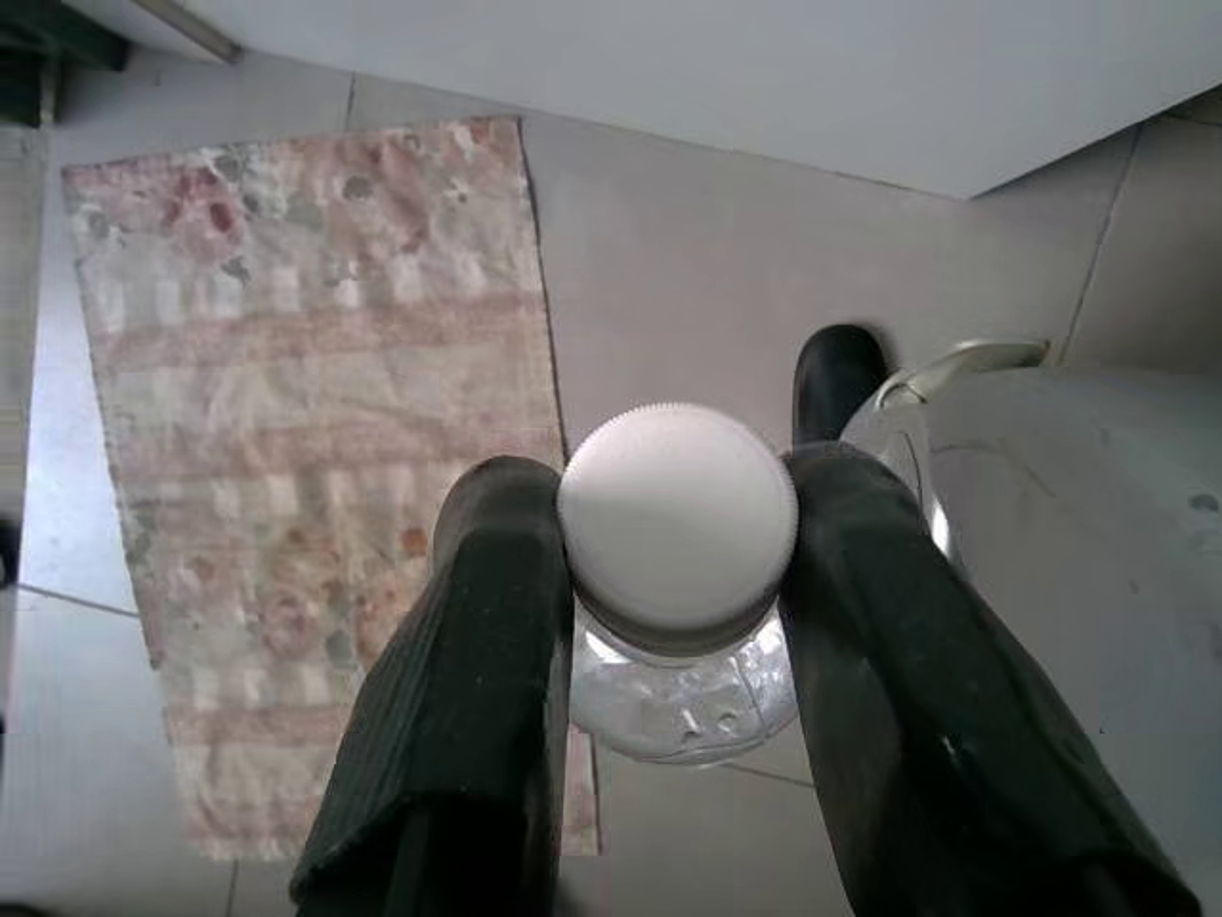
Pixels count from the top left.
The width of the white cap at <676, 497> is 1.0 inches.
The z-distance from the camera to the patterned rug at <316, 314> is 26.0 inches.
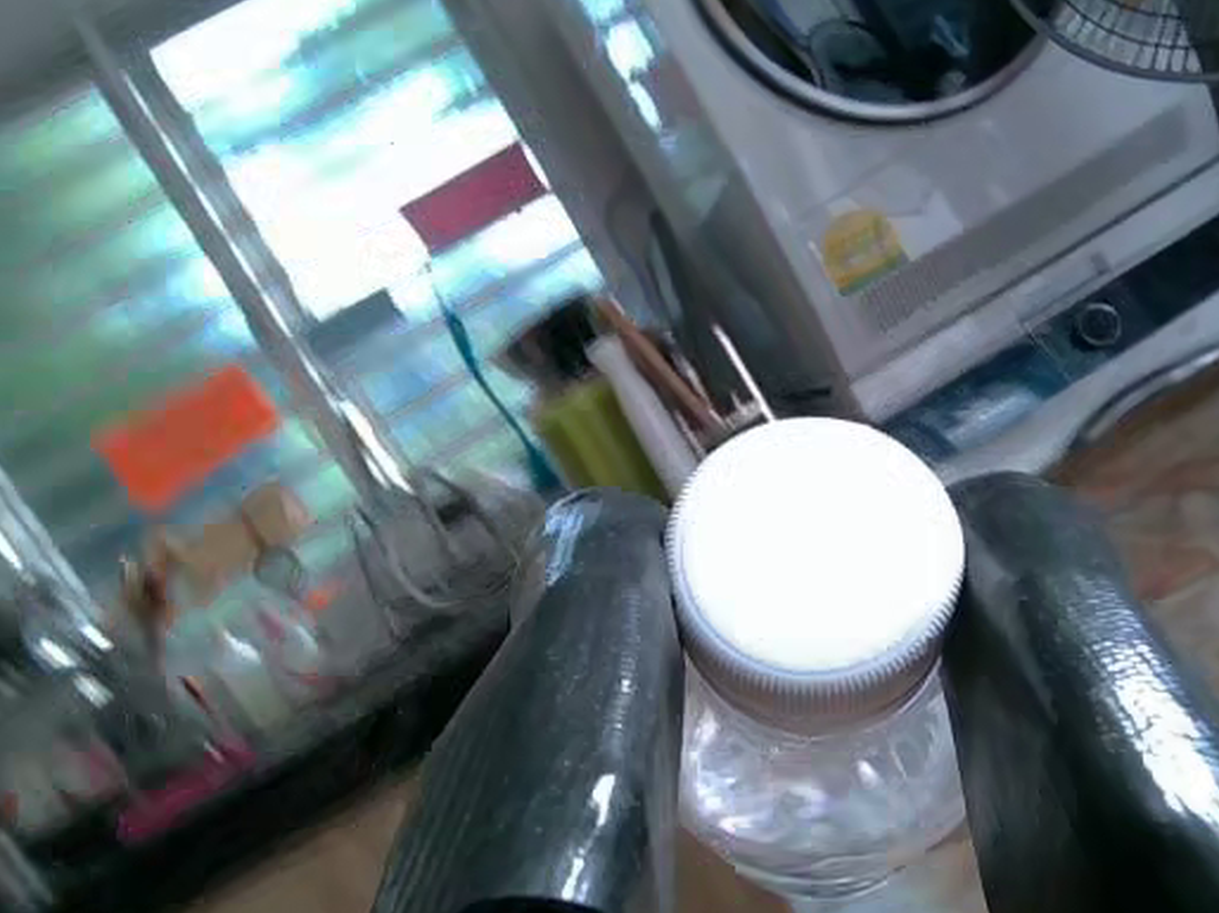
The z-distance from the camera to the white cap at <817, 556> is 3.4 inches.
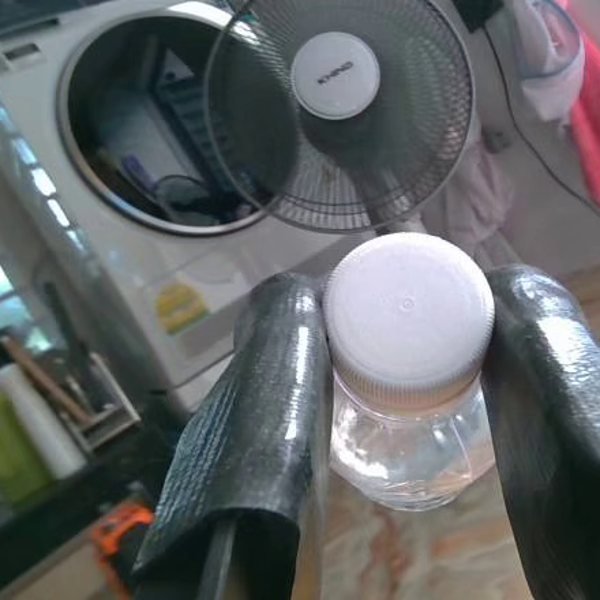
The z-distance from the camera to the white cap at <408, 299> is 3.5 inches.
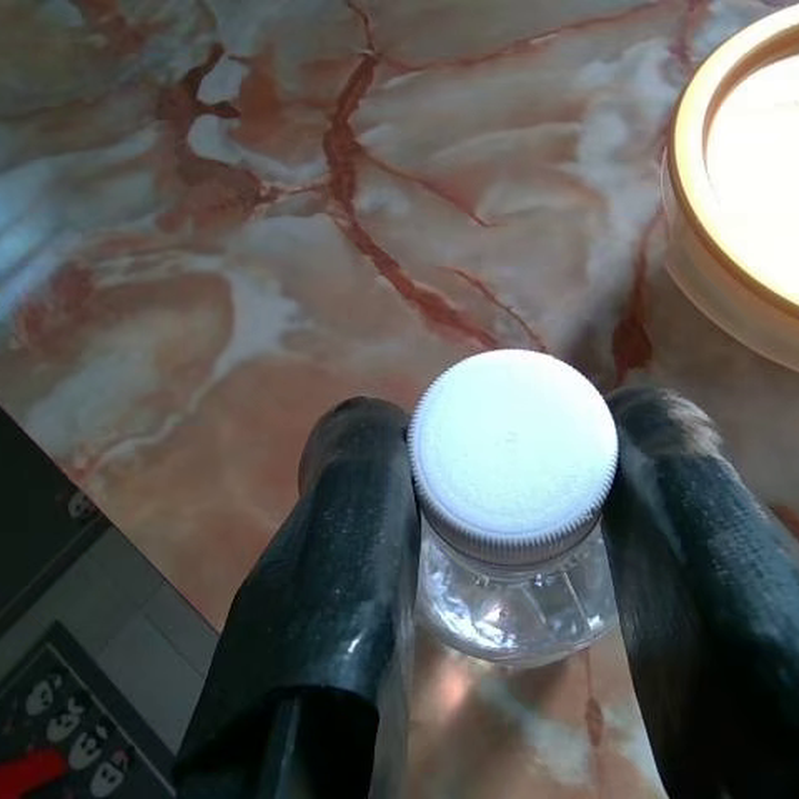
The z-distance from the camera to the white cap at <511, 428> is 3.5 inches.
